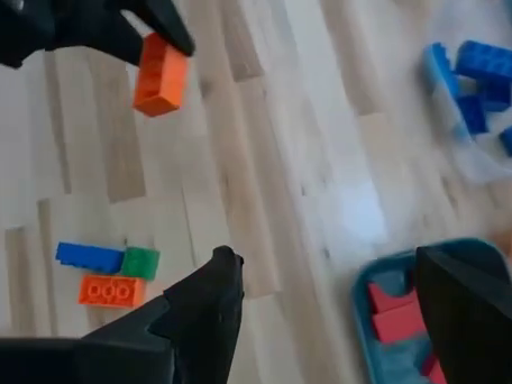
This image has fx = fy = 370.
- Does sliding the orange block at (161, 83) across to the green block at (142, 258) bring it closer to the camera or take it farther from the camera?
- Farther
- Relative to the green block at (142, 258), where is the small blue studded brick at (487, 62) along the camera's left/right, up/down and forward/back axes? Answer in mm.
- 379 mm right, 215 mm up, 3 mm back
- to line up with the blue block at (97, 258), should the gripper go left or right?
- Left
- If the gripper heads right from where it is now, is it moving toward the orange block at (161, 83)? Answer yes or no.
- No
